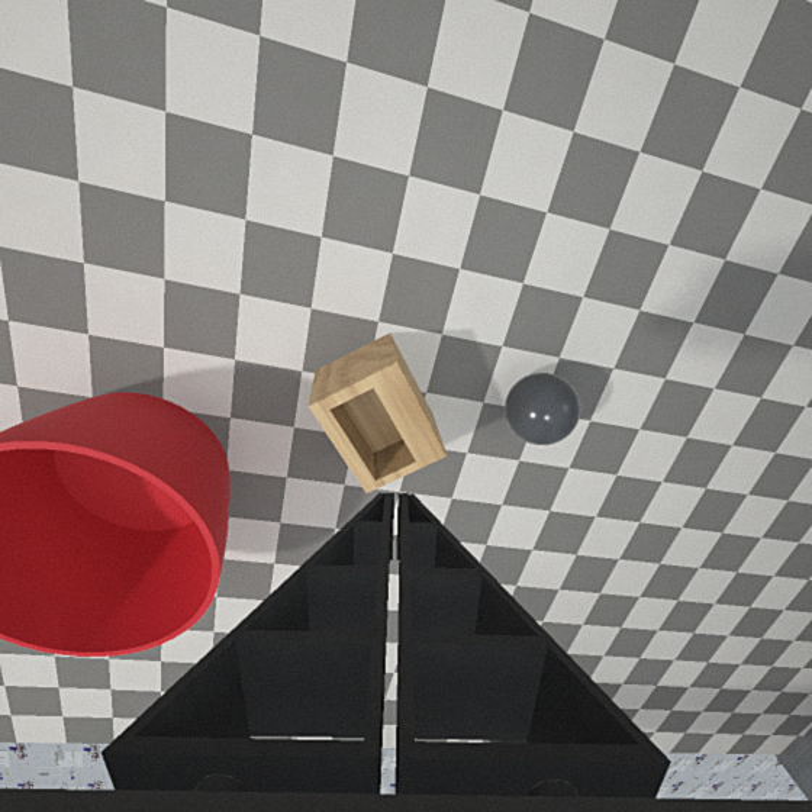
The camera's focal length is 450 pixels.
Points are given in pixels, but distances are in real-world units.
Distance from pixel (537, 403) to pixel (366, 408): 4 in
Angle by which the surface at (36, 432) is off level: 85°
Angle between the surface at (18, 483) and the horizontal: 78°
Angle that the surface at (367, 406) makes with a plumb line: 90°
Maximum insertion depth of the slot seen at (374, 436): 1 in
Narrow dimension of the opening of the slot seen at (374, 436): 1 in
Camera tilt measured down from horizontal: 63°
